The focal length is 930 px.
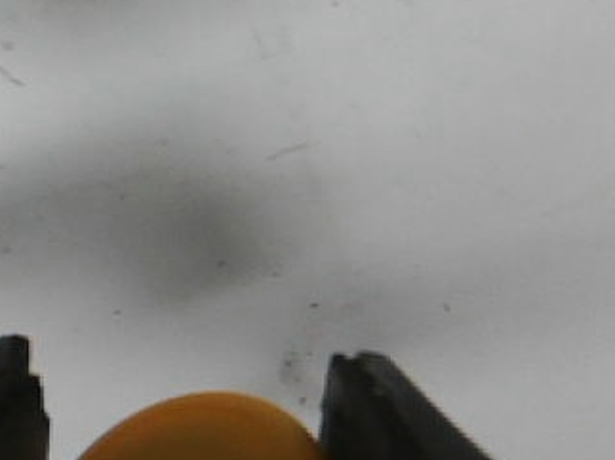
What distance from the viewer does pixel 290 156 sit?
20.2 cm

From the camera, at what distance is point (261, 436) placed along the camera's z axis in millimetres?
117

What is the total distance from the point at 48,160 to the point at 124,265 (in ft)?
0.092

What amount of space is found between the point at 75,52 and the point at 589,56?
110 millimetres

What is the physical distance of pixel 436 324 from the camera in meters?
0.217

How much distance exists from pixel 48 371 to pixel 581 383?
12.2 centimetres

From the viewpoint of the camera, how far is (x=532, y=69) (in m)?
0.208

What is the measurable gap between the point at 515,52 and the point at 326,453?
0.378 ft

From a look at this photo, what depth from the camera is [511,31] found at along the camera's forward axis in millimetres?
205

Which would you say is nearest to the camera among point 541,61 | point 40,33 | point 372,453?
point 372,453

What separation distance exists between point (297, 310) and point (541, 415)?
0.063 meters

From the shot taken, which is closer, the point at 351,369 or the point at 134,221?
the point at 351,369

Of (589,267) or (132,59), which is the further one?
(589,267)

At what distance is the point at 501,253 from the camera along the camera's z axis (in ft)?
0.708

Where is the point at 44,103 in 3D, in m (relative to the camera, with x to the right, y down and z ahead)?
(-0.055, -0.026, 0.189)

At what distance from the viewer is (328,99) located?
0.201m

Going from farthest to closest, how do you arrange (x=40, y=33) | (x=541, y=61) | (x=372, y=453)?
(x=541, y=61) > (x=40, y=33) > (x=372, y=453)

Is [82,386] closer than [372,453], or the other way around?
[372,453]

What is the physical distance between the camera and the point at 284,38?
0.196m

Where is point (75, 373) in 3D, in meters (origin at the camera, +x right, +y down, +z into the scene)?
(-0.051, 0.032, 0.203)

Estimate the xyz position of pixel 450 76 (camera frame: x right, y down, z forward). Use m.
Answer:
(0.030, -0.033, 0.205)

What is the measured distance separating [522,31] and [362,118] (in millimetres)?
39

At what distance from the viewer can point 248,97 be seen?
197mm
